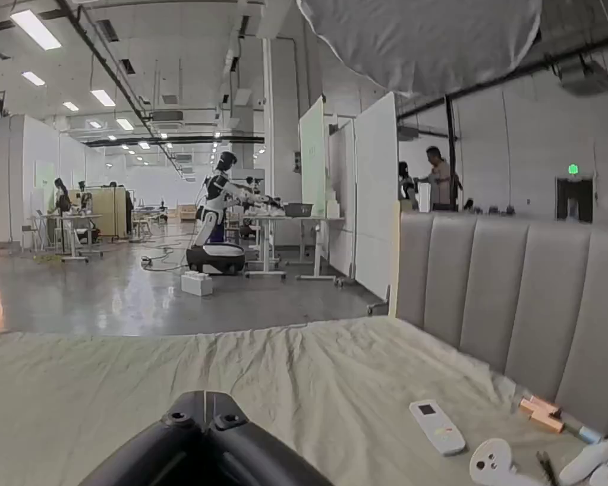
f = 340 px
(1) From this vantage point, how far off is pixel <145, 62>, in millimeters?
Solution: It's roughly 6507 millimeters from the lens.
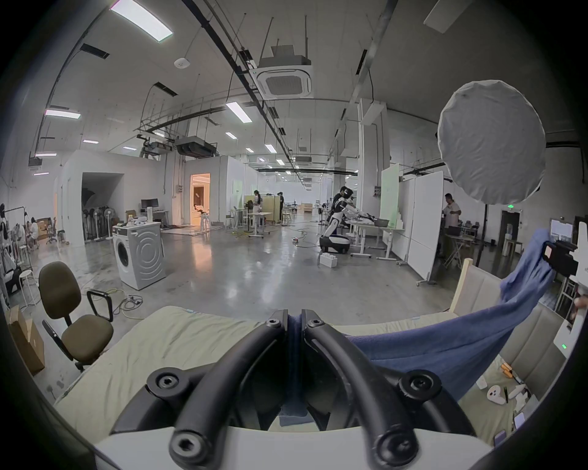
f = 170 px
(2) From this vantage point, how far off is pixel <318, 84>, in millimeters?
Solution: It's roughly 4062 millimeters from the lens.
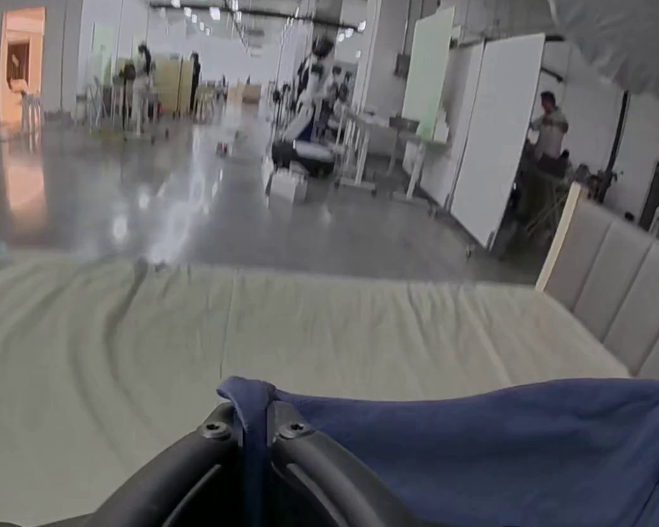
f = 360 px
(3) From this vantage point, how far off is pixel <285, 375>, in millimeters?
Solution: It's roughly 623 millimeters from the lens.
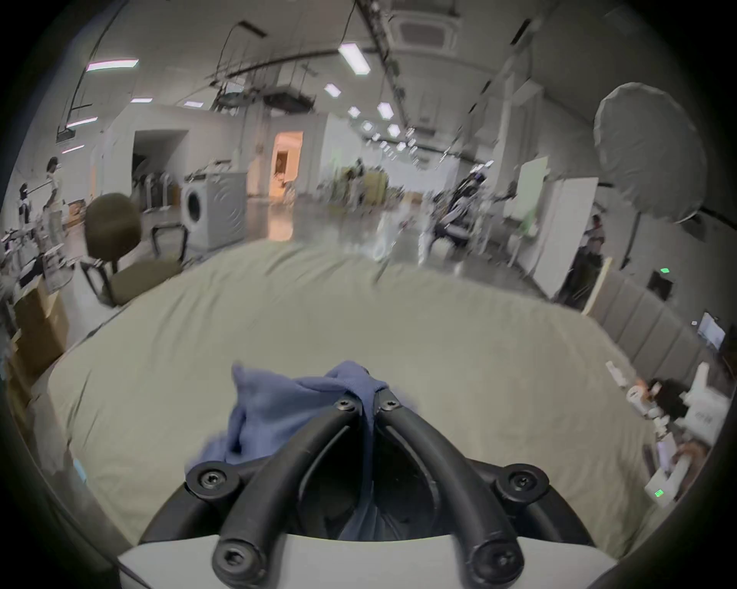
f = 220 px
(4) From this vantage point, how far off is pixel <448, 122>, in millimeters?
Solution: It's roughly 5452 millimeters from the lens.
